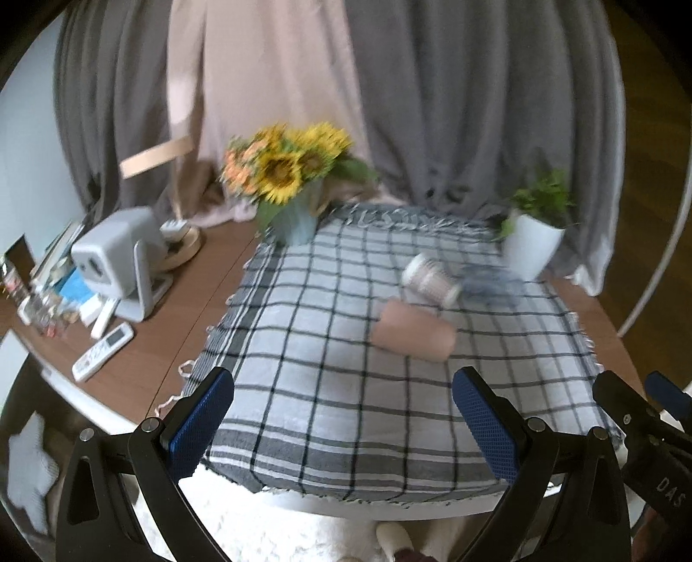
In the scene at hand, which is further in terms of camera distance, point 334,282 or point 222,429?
point 334,282

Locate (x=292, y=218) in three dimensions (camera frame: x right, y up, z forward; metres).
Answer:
(-0.107, 0.162, 0.553)

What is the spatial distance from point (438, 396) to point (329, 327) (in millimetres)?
198

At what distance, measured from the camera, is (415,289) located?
1.498ft

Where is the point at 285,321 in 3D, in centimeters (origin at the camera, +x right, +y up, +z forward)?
(-9.3, -4.7, 42.8)

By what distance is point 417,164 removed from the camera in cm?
57.1

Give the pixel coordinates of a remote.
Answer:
(102, 352)

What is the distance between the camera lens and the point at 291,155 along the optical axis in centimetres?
40.4

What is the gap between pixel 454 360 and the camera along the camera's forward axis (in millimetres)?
367

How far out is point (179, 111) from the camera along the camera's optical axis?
19.02 inches

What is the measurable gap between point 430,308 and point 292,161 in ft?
1.150

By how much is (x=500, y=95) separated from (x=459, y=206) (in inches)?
12.61

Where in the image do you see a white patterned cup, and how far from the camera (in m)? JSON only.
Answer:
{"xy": [430, 279], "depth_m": 0.433}

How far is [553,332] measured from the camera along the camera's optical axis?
39.2 centimetres

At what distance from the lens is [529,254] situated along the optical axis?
47.7 cm

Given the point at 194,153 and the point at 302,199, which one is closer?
the point at 302,199

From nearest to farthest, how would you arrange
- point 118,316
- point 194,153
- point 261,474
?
point 261,474, point 118,316, point 194,153

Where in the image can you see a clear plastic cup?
(489,283)

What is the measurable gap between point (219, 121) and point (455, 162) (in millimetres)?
590

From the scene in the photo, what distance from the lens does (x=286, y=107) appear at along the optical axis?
51.3 cm
